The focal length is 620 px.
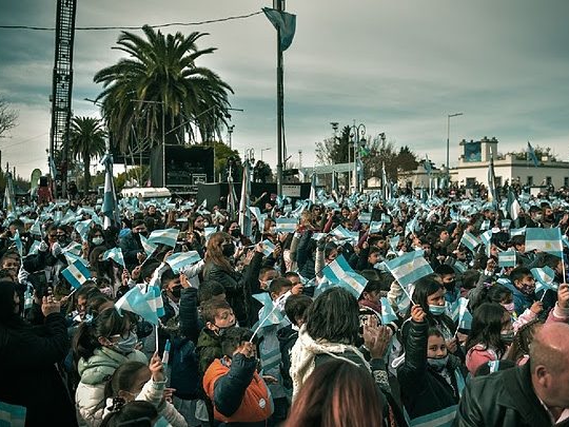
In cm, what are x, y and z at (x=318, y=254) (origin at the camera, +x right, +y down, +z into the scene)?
(44, 53, 797)

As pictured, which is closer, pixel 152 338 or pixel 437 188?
pixel 152 338

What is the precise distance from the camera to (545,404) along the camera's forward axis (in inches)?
97.3

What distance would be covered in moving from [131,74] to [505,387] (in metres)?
38.3

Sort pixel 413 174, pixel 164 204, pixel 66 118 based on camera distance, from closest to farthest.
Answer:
pixel 164 204
pixel 66 118
pixel 413 174

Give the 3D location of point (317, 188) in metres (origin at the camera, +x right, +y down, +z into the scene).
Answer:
(1.82, -1.38, 33.92)

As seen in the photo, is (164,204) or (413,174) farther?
(413,174)

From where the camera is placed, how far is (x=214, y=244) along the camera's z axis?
22.4 ft

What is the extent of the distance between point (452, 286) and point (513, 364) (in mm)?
3465

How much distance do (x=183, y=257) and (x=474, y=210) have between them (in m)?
13.6

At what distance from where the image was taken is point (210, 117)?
131 ft

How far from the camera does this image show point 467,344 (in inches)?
173

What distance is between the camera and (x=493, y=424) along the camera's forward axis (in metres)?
2.54

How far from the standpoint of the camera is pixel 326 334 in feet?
10.5

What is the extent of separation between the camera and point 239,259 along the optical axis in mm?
9150

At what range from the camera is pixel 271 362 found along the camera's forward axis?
481 cm

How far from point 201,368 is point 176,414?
25.6 inches

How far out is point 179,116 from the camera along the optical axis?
40.5 meters

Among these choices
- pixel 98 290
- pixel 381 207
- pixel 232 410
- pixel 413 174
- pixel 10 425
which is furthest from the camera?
pixel 413 174

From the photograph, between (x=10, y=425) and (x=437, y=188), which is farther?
(x=437, y=188)

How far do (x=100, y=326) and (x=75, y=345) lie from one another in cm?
23

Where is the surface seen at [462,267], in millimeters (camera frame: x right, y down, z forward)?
(2626, 795, 9100)

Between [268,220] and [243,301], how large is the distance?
643 centimetres
